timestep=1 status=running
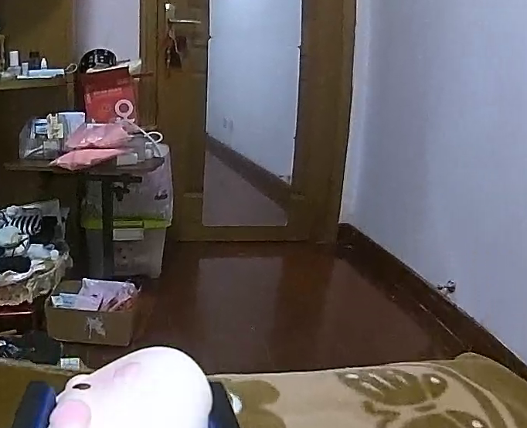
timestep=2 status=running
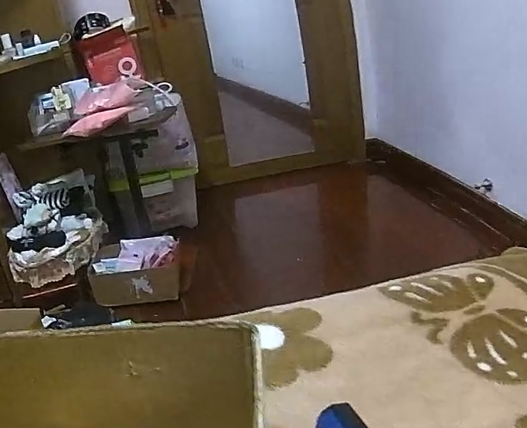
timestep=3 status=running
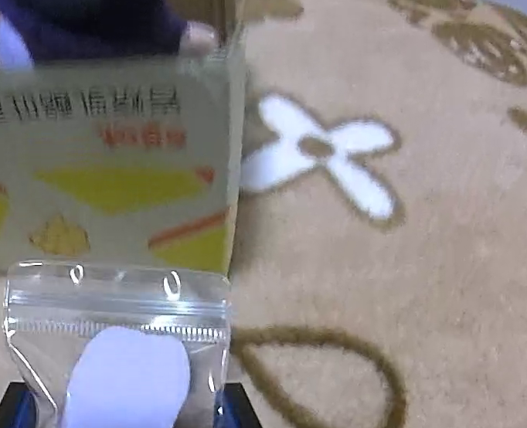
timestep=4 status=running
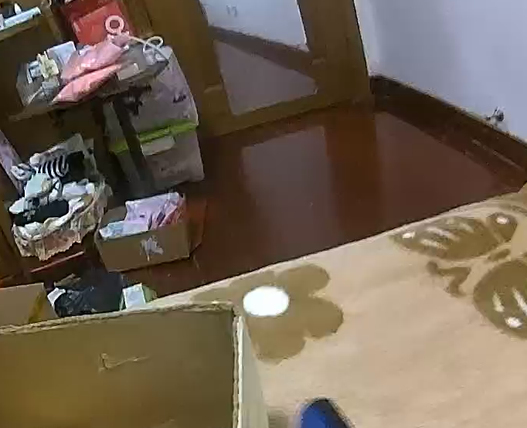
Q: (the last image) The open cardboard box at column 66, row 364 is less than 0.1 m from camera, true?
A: no
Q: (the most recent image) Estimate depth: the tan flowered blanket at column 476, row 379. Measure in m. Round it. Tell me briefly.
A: Depth: 0.3 m.
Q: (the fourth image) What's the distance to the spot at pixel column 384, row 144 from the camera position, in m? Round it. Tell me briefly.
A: About 1.7 m.
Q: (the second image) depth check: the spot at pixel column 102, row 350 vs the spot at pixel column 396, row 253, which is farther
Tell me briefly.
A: Looks like the spot at pixel column 396, row 253.
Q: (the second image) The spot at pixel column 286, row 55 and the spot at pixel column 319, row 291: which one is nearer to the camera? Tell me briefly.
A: The spot at pixel column 319, row 291, it seems.
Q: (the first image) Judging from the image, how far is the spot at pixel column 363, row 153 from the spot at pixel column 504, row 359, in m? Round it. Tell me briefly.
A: About 1.1 m.
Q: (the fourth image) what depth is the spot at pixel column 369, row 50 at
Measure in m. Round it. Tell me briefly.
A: The depth is 2.0 m.
